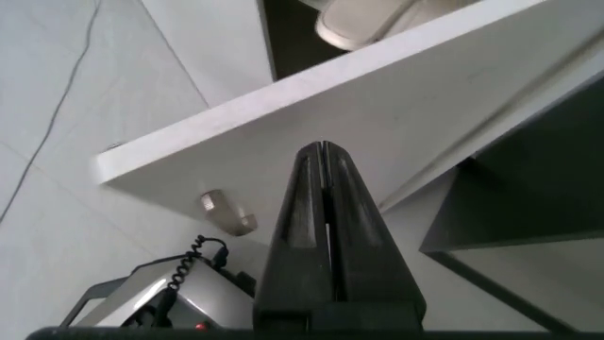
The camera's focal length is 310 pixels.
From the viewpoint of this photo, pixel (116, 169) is 0.198 meters away.
